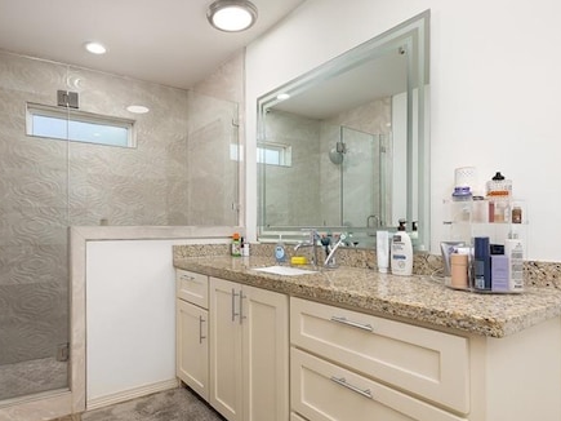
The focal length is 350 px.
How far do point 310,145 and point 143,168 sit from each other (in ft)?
5.11

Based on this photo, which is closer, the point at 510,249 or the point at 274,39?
the point at 510,249

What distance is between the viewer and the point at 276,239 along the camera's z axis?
7.88 ft

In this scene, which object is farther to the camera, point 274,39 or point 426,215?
point 274,39

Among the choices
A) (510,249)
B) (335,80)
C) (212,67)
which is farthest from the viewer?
(212,67)

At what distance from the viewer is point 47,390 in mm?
1829

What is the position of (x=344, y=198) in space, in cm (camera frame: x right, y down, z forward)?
(34, -6, 201)

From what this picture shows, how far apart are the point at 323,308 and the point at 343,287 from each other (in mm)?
103

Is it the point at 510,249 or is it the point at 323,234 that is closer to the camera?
the point at 510,249

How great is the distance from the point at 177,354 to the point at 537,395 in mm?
1874

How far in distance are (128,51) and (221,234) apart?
1.57 meters

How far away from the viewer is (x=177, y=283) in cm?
225

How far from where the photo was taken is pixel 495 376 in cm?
94

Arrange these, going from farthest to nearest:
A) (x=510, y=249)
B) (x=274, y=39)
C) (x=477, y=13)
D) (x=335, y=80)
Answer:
(x=274, y=39)
(x=335, y=80)
(x=477, y=13)
(x=510, y=249)

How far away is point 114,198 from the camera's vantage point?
105 inches

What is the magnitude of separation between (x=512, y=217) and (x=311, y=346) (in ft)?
2.74

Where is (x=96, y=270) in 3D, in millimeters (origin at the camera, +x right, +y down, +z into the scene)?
(-1112, 361, 1984)

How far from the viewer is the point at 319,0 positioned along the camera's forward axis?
217 cm

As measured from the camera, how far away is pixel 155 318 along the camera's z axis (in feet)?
7.18

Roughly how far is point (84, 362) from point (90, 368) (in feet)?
0.19

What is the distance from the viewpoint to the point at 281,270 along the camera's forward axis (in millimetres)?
1910

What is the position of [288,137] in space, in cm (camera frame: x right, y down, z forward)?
(3, -46, 235)

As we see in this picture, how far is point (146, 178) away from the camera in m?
2.95
